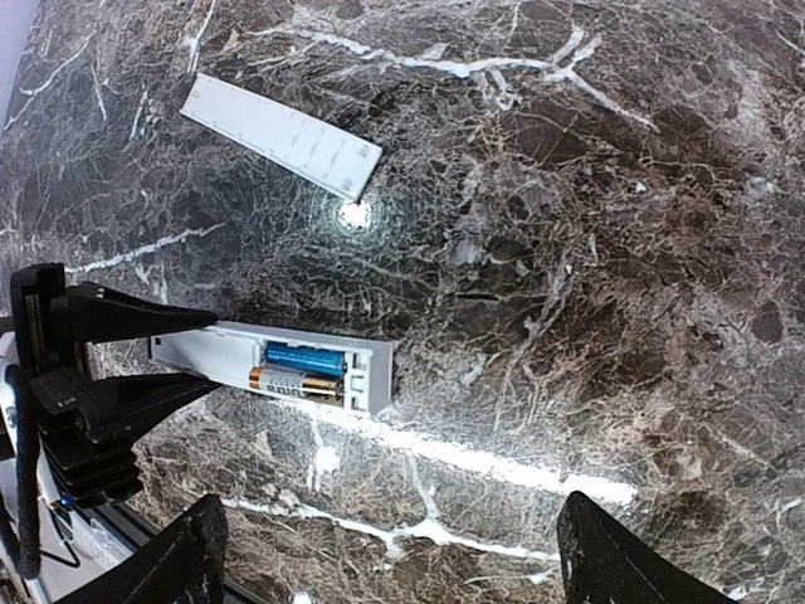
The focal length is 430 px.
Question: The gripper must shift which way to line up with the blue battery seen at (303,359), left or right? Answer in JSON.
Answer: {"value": "left"}

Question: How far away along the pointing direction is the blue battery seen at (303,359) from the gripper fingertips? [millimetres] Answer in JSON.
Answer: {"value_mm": 94}

